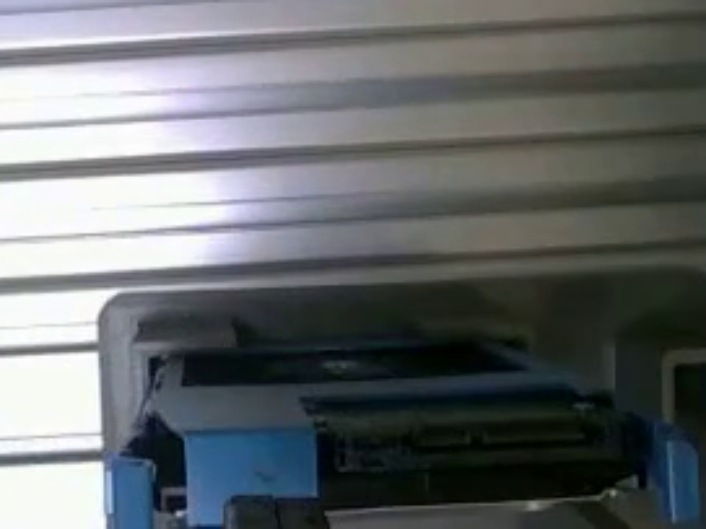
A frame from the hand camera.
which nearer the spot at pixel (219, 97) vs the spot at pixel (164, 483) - the spot at pixel (164, 483)
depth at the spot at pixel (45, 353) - 35.0 centimeters
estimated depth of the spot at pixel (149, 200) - 35.0 centimeters
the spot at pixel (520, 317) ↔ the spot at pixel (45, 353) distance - 16.7 centimeters
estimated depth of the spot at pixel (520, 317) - 37.1 centimeters
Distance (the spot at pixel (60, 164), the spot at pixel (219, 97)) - 6.0 centimeters
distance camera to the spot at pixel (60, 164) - 34.7 centimeters
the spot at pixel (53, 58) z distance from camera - 34.2 centimeters
